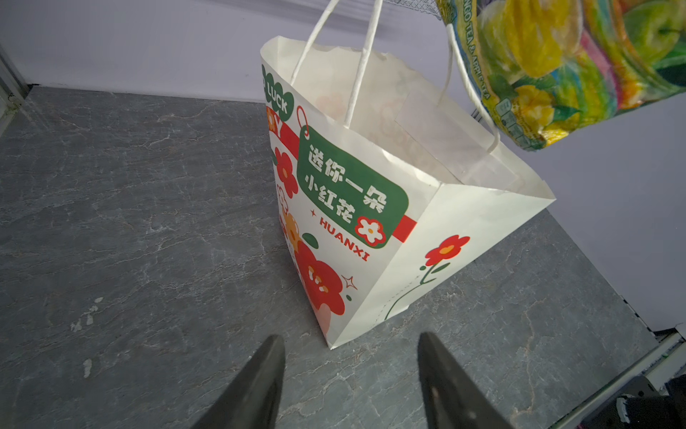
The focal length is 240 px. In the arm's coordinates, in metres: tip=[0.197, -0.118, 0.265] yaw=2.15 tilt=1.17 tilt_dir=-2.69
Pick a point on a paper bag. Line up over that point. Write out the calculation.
Paper bag: at (472, 215)
Going straight down, the gripper lands at: (285, 400)
Gap right in the picture ≈ 0.095 m
Gap up in the picture ≈ 0.085 m
Picture right, in the arm's axes = (cos(yaw), sin(yaw)) = (cos(2.15), sin(2.15)) = (-0.547, 0.837)
Picture up, in the arm's axes = (-sin(yaw), cos(yaw)) = (-0.837, -0.547)
Move = gap right × picture right + gap up × picture up = 0.095 × (-0.547, 0.837) + 0.085 × (-0.837, -0.547) = (-0.123, 0.033) m
New position = tip + move = (0.197, -0.118) + (-0.123, 0.033) = (0.074, -0.085) m
Length of the move = √((-0.123)² + 0.033²) = 0.127 m
Lined up to begin with (within 0.02 m)? 0.127 ≥ 0.02, so no
